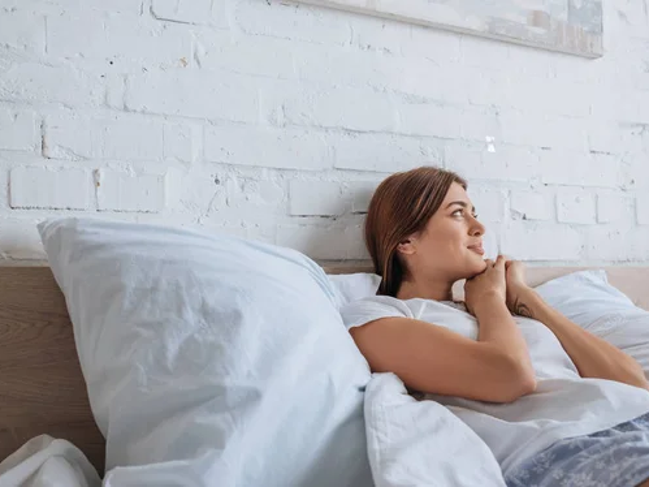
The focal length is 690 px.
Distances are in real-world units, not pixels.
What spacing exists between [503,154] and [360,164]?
385 mm

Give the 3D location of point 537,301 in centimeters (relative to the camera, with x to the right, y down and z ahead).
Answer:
(39, 11, 127)

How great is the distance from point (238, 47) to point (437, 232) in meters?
0.51

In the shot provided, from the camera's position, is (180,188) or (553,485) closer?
(553,485)

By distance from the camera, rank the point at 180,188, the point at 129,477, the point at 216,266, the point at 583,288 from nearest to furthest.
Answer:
the point at 129,477
the point at 216,266
the point at 180,188
the point at 583,288

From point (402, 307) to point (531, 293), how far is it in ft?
0.95

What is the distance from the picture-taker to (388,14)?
4.78ft

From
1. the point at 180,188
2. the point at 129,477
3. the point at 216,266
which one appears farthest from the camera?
the point at 180,188

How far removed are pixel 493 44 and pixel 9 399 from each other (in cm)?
124

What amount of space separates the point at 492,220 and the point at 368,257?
1.08ft

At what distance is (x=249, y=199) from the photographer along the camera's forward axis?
1.31 metres

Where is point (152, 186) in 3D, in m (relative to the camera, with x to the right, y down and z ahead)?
(-0.30, -0.10, 1.22)

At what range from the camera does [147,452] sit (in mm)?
818

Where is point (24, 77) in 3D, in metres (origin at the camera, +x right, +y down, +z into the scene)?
(-0.49, -0.27, 1.14)

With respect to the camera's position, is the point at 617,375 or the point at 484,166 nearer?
the point at 617,375

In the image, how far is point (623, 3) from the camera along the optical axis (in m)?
1.81

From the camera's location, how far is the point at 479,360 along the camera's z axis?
101 cm

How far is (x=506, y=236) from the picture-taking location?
160 centimetres

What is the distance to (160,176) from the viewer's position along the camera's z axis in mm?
1230

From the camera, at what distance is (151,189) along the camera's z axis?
1223mm

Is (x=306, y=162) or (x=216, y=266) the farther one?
(x=306, y=162)

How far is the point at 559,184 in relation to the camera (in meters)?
1.68

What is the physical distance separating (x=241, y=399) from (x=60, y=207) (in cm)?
53
